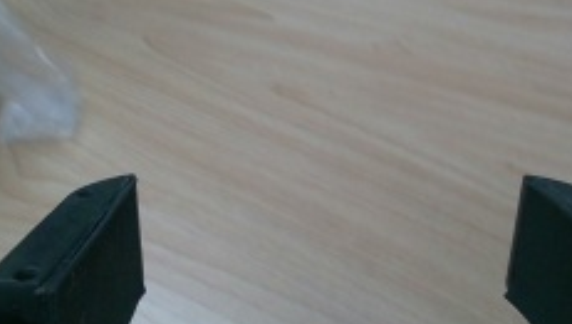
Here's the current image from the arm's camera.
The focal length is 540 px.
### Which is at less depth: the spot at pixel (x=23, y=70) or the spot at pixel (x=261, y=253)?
the spot at pixel (x=261, y=253)

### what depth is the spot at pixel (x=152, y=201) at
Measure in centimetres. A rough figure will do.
~23cm

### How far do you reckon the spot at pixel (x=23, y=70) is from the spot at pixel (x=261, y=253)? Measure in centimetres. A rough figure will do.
~17cm

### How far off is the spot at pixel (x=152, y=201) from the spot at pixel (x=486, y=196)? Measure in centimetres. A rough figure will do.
~14cm

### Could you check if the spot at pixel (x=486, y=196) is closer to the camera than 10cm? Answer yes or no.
no

